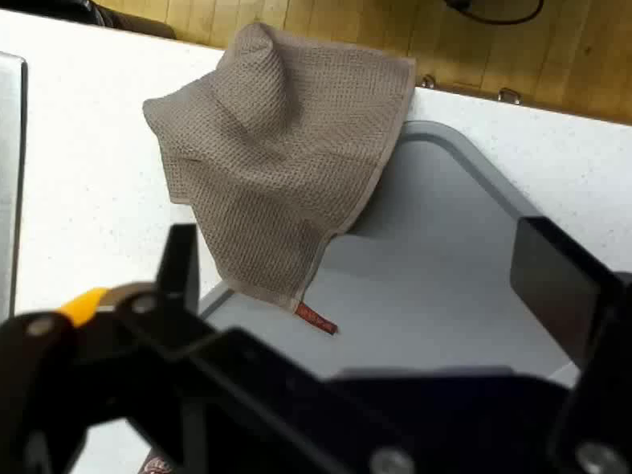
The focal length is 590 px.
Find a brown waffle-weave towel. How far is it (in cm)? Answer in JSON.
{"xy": [278, 129], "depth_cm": 53.4}
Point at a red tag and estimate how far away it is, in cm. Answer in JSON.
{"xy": [307, 314], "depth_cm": 59.6}
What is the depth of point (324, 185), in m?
0.500
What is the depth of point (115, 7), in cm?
144.1
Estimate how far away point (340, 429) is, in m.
0.075
